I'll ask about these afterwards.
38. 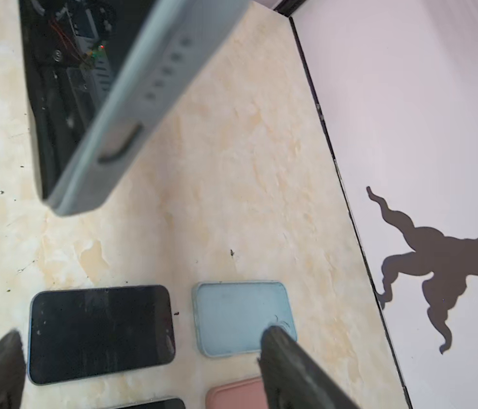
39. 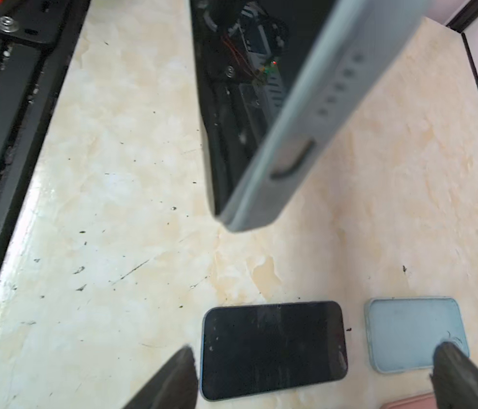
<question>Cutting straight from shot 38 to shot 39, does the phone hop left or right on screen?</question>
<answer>right</answer>
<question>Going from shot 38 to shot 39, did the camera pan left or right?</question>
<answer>left</answer>
